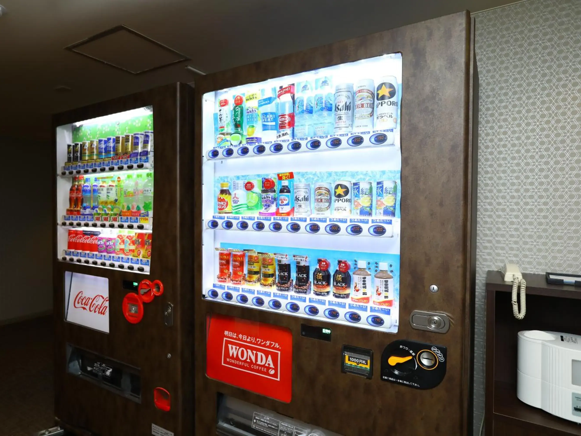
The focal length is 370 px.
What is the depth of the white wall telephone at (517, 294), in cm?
146.6
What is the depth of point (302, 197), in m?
1.642
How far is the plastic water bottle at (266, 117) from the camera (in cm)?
174.4
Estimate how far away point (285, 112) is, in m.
1.690
